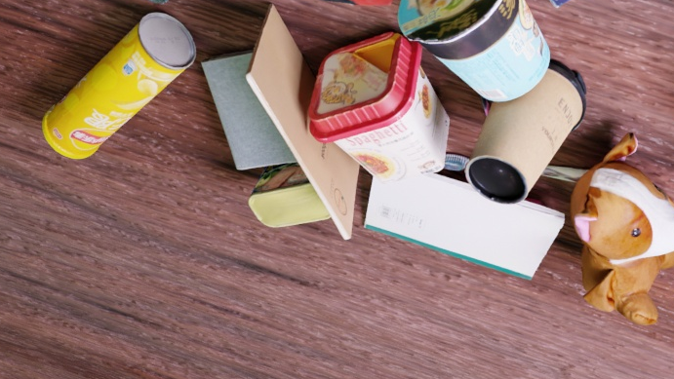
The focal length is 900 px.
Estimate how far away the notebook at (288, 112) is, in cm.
89.9
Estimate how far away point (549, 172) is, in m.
0.947
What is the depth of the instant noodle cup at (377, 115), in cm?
90.0
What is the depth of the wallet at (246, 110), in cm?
96.8
